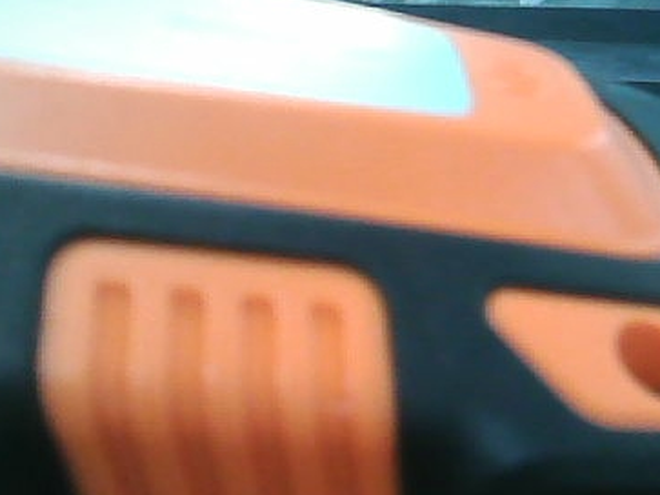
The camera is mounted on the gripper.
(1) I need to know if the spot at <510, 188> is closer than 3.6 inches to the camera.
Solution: yes
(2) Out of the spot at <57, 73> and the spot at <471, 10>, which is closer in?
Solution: the spot at <57, 73>
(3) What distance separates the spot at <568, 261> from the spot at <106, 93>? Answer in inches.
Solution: 1.4 inches
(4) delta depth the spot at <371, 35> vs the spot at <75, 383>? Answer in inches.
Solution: 1.2 inches
